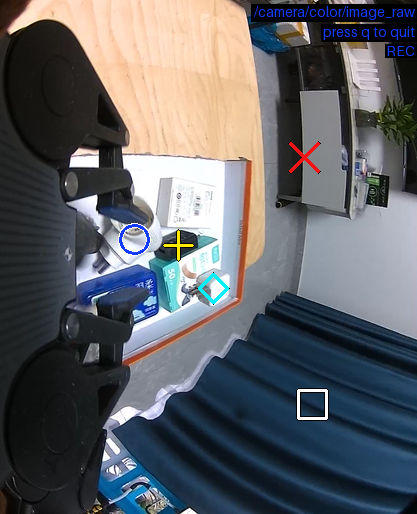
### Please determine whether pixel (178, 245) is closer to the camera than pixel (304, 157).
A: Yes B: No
A

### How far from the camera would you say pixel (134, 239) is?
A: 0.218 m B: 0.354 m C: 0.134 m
A

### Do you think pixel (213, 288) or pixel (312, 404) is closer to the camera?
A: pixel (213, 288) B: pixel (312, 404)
A

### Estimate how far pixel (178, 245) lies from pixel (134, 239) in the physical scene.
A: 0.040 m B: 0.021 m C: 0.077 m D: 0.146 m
C

